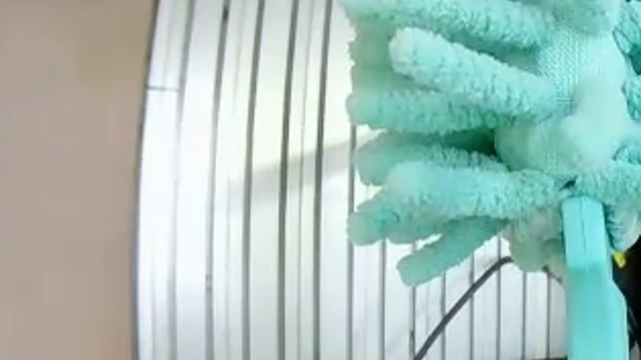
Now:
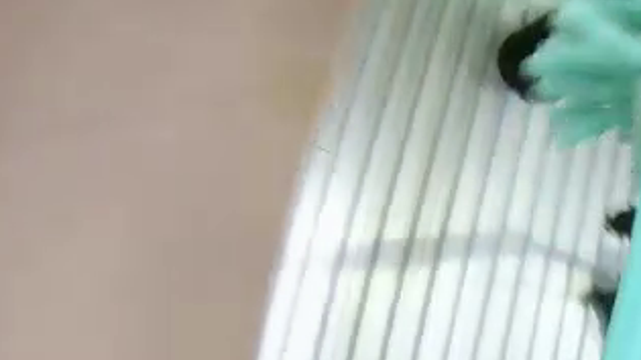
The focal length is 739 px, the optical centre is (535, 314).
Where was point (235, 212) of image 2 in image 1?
[64, 210]
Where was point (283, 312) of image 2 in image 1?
[164, 277]
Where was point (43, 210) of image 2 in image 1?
out of view
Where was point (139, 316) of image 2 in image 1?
out of view
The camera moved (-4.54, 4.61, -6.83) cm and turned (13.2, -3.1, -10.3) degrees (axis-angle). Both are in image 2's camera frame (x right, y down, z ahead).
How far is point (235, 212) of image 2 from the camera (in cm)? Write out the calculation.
In image 1: (64, 210)
Lens distortion: too large to triangulate
Depth ≈ 44.4 cm
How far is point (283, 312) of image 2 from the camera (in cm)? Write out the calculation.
In image 1: (164, 277)
Lens distortion: too large to triangulate
Depth ≈ 59.9 cm
